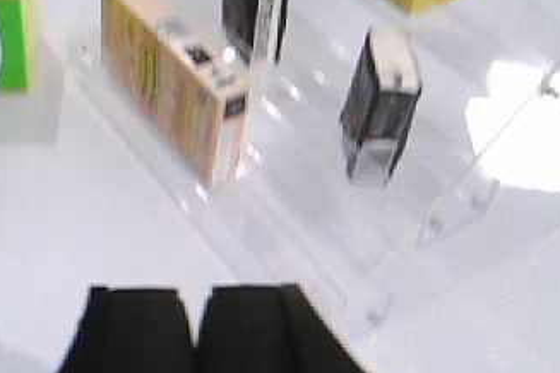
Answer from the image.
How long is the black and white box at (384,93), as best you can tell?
~85 mm
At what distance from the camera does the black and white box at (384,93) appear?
~428 mm
